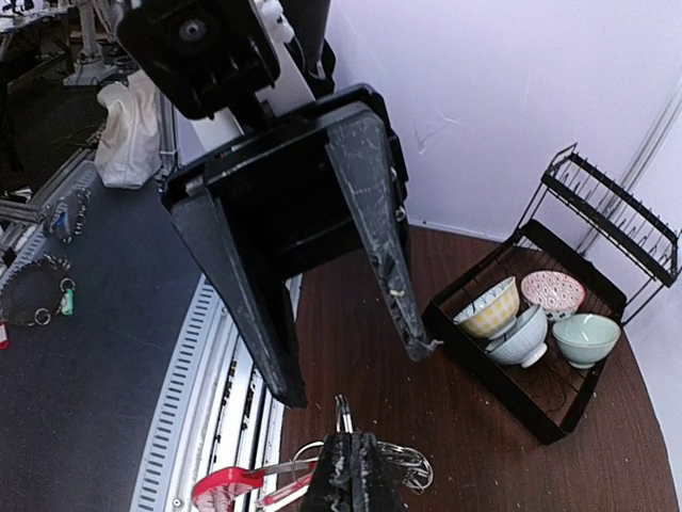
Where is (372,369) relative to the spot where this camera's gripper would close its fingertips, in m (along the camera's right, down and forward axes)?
(0.035, 0.106, 0.390)

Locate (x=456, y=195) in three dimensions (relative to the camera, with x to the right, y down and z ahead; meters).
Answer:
(0.236, -0.121, 0.740)

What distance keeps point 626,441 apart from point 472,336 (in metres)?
0.370

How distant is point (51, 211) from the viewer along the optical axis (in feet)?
1.801

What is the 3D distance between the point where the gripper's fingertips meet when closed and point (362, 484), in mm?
27

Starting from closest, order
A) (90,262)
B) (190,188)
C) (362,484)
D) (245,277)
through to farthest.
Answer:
(362,484), (245,277), (190,188), (90,262)

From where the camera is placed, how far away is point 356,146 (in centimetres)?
11.6

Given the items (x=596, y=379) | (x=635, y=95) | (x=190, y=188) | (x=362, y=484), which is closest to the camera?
(x=362, y=484)

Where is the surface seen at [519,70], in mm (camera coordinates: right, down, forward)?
(315, -330, 549)

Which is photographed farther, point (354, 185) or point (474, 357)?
point (474, 357)

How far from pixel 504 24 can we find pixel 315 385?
2.118 feet

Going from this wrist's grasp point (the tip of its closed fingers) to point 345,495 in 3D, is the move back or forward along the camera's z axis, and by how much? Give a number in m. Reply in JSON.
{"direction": "back", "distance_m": 0.026}

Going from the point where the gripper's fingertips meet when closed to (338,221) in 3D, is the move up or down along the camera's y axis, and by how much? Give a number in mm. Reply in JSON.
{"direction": "up", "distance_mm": 69}

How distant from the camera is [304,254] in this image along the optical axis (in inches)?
6.41

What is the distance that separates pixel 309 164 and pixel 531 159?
687 mm

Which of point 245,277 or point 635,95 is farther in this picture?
point 635,95

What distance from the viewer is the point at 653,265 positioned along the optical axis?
0.380 m

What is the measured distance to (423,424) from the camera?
436 mm

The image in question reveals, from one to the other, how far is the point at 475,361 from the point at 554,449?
20.0cm

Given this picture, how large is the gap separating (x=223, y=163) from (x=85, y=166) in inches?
30.55

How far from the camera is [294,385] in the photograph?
0.104 meters

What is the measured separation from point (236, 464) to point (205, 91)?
15.71 inches

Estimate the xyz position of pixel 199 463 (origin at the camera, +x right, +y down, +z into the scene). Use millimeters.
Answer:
(-168, 243, 346)

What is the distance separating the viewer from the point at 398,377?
1.574 feet

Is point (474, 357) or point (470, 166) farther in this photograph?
point (470, 166)

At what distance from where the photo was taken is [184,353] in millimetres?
439

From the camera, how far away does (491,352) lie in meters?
0.465
